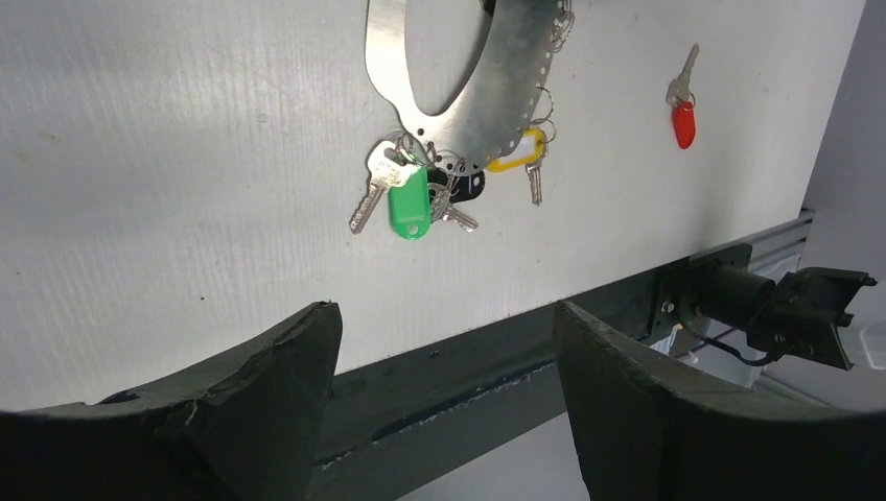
The camera's distance to the green-tagged key at (407, 197) comes out to 25.5 cm.
Looking down the gripper's axis, the fingertips are behind the plain silver key at (389, 174) by 11.0 cm.
The camera's distance to the red key at (684, 115) comes out to 38.3 cm.
In the left-right direction, the yellow-tagged key at (525, 156) is displaced from the claw by 5.1 cm right.
The remaining forward travel before the fingers are even with the yellow-tagged key at (525, 156) is 16.3 cm.
